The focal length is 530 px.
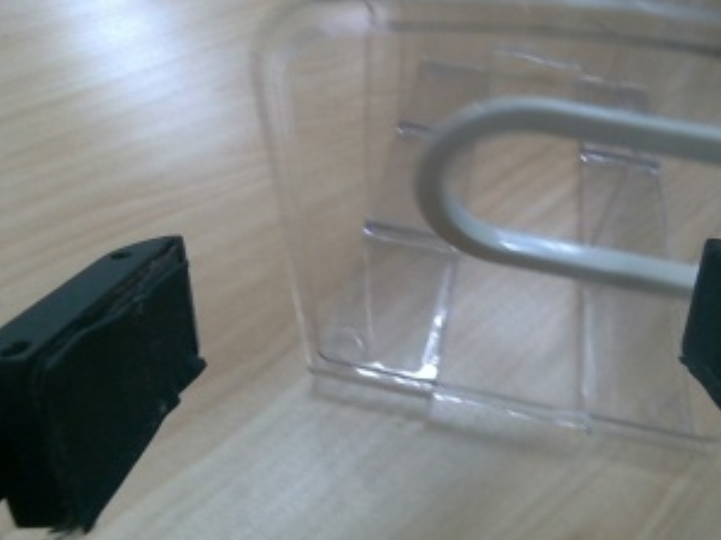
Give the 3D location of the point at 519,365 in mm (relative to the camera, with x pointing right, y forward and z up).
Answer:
(63, 202, -38)

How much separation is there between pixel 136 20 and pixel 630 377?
0.373 m

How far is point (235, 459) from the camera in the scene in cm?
18.5

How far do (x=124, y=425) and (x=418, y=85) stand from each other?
28.6 centimetres

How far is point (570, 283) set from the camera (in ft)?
0.737

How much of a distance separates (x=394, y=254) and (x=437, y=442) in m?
0.087

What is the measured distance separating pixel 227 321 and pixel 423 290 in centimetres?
8.2

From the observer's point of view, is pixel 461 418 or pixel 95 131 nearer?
pixel 461 418

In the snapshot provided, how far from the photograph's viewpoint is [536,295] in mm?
221

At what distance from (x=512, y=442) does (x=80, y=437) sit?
0.152 metres

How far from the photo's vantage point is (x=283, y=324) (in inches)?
8.54

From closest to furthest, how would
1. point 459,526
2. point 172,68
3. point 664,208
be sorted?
1. point 459,526
2. point 664,208
3. point 172,68

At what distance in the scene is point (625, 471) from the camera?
0.176 m

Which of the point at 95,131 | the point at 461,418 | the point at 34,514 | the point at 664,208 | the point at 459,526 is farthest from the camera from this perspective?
the point at 95,131

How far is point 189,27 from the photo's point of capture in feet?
1.180

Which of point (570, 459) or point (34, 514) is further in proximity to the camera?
point (570, 459)

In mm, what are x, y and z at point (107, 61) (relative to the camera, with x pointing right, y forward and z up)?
(-156, 336, 129)

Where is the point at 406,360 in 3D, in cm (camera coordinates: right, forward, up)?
(1.8, 20.5, -3.5)

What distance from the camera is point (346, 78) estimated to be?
322 mm

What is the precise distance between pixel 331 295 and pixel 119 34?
25.5cm

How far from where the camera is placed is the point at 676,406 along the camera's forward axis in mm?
189

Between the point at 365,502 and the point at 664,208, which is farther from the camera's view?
the point at 664,208

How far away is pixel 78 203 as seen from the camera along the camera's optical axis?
0.856ft
